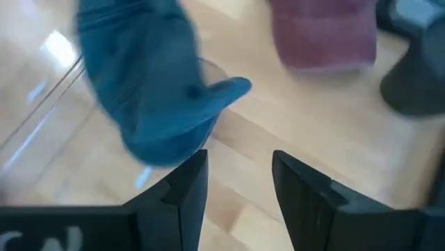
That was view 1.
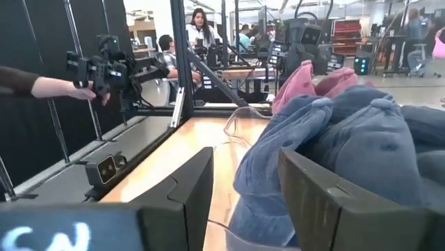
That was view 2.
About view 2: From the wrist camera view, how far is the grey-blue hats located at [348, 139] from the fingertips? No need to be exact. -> Approximately 0.10 m.
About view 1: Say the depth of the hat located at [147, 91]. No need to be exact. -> Estimated at 0.16 m.
